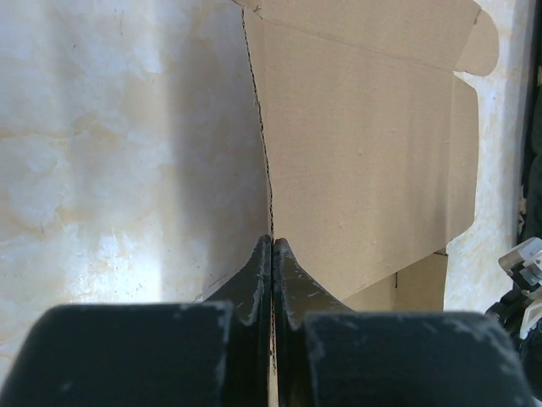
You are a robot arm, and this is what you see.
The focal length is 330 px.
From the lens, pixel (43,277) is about 20.8 cm away.
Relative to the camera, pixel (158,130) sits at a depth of 23.2 cm.
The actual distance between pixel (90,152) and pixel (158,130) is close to 4.6 cm.
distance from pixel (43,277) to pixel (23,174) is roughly 6.6 cm
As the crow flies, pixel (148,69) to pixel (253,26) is 8.2 cm.
